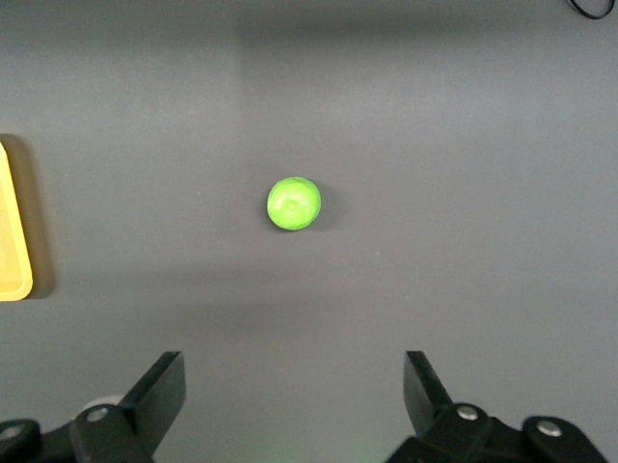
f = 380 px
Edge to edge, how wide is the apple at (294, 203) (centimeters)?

7.6 centimeters

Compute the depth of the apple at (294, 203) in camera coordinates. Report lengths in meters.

0.510 meters

